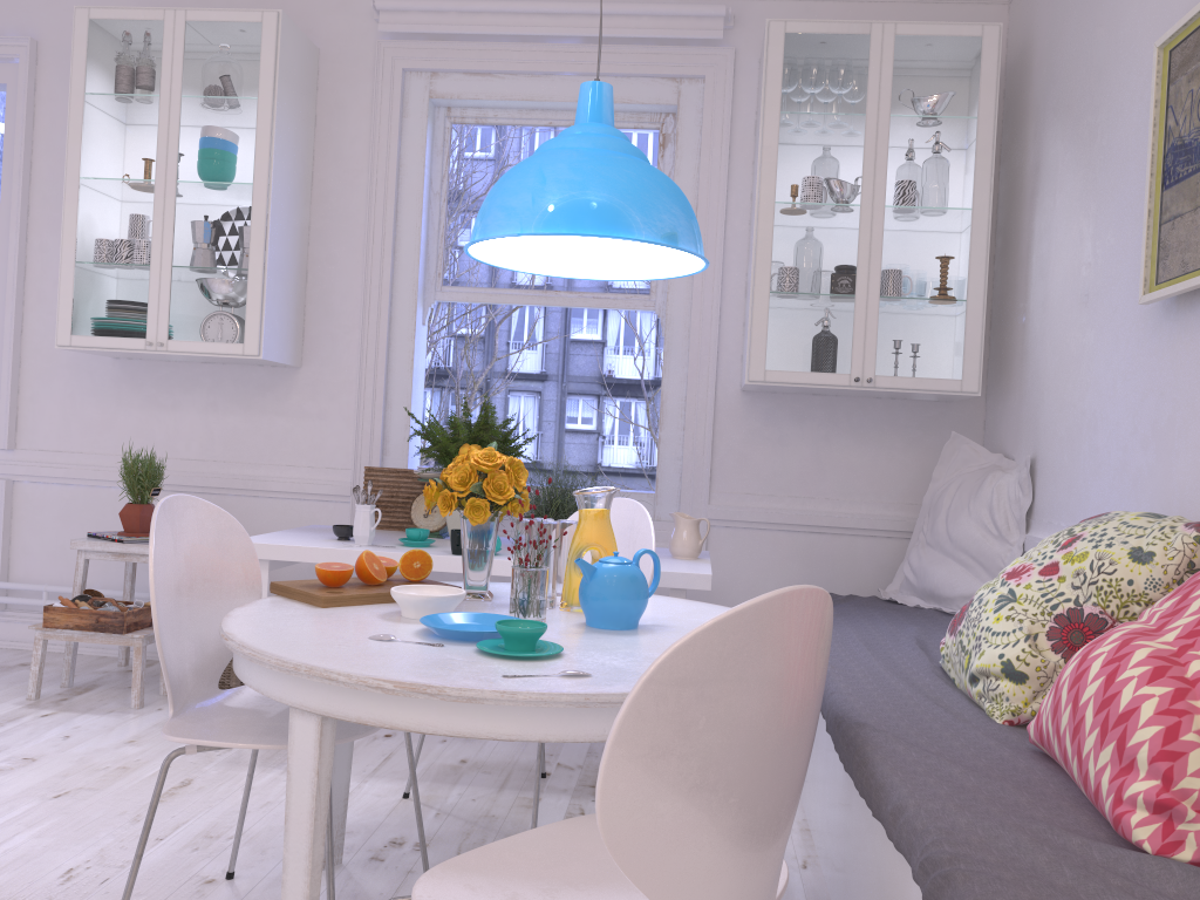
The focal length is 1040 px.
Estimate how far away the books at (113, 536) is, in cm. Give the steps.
Edges: (86, 534), (148, 539)
True size ≈ 23.1 cm
Size in pixels = √((148 - 86)² + (539 - 534)²) = 62 px
Depth = focal length × true size / size in pixels = 1040 × 23.1 / 62 = 387.5 cm
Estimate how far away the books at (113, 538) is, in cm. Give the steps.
Edges: (86, 535), (148, 539)
True size ≈ 23.4 cm
Size in pixels = √((148 - 86)² + (539 - 535)²) = 62 px
Depth = focal length × true size / size in pixels = 1040 × 23.4 / 62 = 392.5 cm
